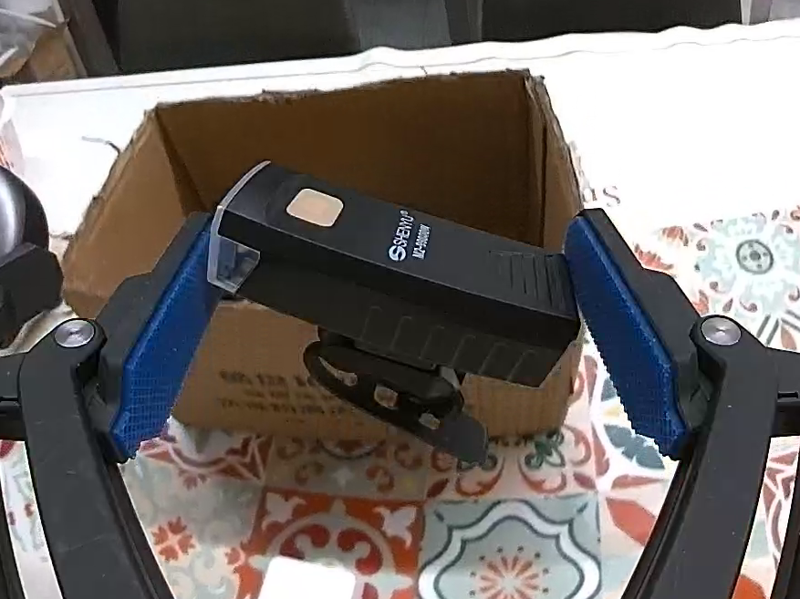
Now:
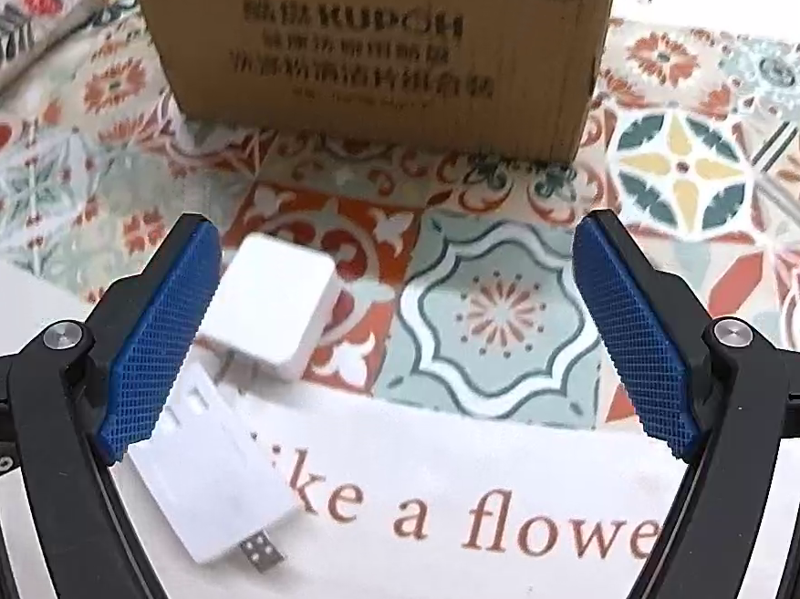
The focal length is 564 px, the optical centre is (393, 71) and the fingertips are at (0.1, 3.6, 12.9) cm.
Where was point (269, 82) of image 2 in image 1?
[257, 412]
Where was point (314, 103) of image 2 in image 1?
[303, 424]
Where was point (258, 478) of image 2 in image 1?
out of view
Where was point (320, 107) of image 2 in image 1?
[308, 425]
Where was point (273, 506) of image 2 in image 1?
out of view
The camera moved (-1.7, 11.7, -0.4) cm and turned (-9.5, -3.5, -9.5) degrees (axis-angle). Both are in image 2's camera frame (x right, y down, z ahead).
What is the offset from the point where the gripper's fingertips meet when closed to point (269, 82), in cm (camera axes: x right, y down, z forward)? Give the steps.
In image 1: (257, 412)
Lens distortion: too large to triangulate
Depth by eye ≈ 28.6 cm
Right of the camera = (x - centre x) · depth / focal length = (269 - 393) · 28.6 / 564 = -6.3 cm
Down from the camera = (y - centre y) · depth / focal length = (82 - 71) · 28.6 / 564 = 0.6 cm
Offset = (right, down, depth) - fingertips = (-6.3, 0.6, 28.6) - (0.1, 3.6, 12.9) = (-6.4, -3.0, 15.7) cm
Would closing now pinch that exact spot? no
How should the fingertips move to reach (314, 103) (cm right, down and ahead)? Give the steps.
In image 1: (303, 424)
Lens distortion: too large to triangulate
Depth by eye ≈ 29.0 cm
Right of the camera = (x - centre x) · depth / focal length = (314 - 393) · 29.0 / 564 = -4.1 cm
Down from the camera = (y - centre y) · depth / focal length = (103 - 71) · 29.0 / 564 = 1.6 cm
Offset = (right, down, depth) - fingertips = (-4.1, 1.6, 29.0) - (0.1, 3.6, 12.9) = (-4.2, -2.0, 16.1) cm
Would closing now pinch that exact spot? no
